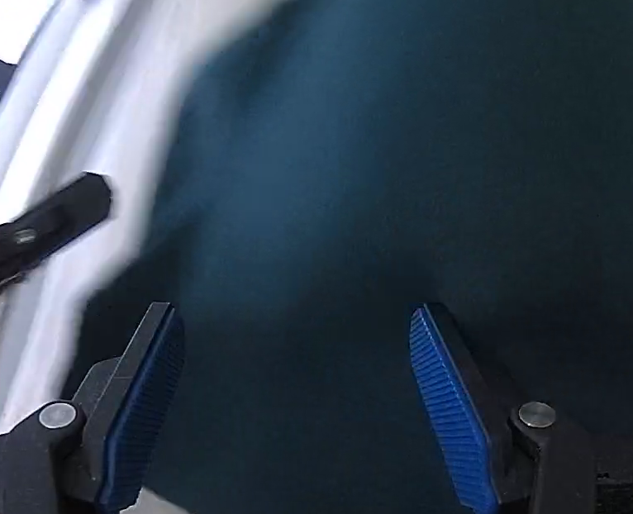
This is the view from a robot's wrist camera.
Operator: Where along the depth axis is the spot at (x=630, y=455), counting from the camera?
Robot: Roughly 7 centimeters
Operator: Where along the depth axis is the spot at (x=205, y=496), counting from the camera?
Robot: Roughly 17 centimeters
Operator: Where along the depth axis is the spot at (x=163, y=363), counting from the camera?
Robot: Roughly 11 centimeters
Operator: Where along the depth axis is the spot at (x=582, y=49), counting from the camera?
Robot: Roughly 12 centimeters
